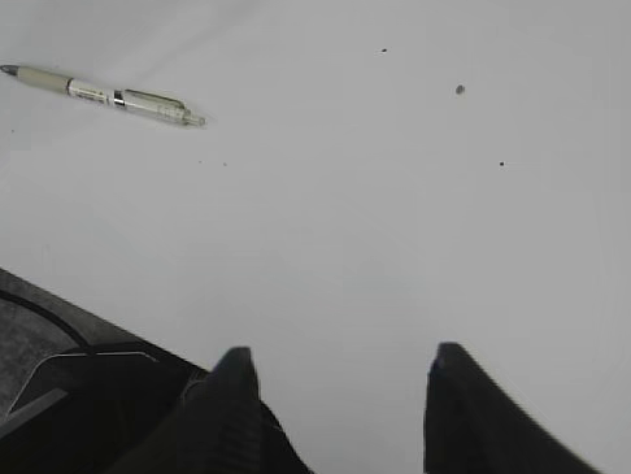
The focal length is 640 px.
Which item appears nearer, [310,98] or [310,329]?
[310,329]

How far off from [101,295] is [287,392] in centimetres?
13.5

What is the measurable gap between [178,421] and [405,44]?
386mm

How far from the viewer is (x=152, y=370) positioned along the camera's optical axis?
110.7 cm

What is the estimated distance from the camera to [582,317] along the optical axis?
14.96 inches

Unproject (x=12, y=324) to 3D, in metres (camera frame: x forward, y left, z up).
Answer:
(1.278, 0.587, -0.169)

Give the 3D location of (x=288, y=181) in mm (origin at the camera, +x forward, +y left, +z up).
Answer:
(421, 17, 37)

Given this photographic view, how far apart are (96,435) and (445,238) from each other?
0.658 meters

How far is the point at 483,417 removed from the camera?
0.291ft

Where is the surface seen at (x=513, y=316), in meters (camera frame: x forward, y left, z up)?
(0.385, -0.121, -0.048)

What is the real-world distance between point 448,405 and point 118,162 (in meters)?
0.377

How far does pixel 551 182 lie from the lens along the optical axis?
1.318ft

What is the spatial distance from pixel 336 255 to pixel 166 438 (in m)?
0.320

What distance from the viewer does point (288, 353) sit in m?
0.394

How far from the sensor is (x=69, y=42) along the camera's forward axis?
0.461 m

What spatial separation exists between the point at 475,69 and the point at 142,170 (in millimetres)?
234

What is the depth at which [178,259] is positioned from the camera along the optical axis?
416 mm

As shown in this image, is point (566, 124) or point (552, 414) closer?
point (552, 414)

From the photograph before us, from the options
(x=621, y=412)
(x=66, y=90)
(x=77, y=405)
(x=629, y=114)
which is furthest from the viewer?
(x=77, y=405)

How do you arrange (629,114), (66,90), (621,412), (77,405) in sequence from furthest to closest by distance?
(77,405), (66,90), (629,114), (621,412)

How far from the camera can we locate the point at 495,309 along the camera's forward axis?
0.387 m

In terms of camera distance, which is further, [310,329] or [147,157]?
[147,157]

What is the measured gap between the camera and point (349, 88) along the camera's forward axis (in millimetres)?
432
